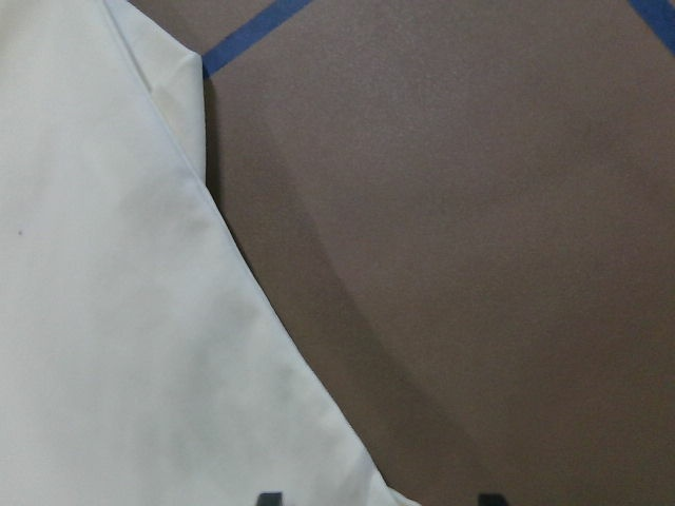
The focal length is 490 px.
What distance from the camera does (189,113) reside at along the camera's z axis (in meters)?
0.197

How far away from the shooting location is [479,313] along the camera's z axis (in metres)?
0.168

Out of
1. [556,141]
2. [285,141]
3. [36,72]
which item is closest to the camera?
[556,141]

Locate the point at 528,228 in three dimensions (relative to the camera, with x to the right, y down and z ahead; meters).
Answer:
(0.065, -0.008, 0.168)

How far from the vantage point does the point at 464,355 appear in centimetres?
16.7

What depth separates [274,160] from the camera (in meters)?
0.190

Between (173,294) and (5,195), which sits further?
(5,195)

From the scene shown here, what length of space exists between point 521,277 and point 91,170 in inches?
6.77

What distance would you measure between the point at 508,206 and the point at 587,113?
0.136ft

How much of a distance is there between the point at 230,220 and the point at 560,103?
0.128m

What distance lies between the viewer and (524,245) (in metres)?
0.167

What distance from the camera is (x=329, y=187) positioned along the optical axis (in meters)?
0.185

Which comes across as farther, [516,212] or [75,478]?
[75,478]

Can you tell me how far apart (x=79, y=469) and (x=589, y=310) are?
19.8 cm

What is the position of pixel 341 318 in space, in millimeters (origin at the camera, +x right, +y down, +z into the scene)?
(1, 25, 178)

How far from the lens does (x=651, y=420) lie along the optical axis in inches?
6.04

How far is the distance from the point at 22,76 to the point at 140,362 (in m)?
0.139

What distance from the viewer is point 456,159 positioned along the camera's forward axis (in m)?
0.176

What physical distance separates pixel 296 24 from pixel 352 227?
3.38 inches

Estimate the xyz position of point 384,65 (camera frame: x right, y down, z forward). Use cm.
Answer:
(1.7, -7.1, 18.5)

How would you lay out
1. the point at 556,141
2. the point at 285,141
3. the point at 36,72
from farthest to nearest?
the point at 36,72, the point at 285,141, the point at 556,141

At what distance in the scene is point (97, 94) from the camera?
204mm

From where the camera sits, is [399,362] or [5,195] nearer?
[399,362]
